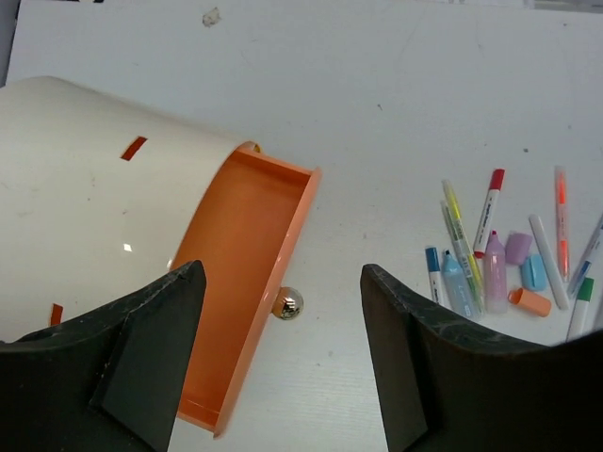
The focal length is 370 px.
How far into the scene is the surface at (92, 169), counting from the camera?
22.4 cm.

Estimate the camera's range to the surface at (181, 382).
12.1 cm.

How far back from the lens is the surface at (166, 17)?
51.4 cm.

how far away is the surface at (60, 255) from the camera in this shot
21.3 cm.

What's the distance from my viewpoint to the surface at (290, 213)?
29.0 cm.

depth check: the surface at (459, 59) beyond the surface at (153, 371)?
Yep.

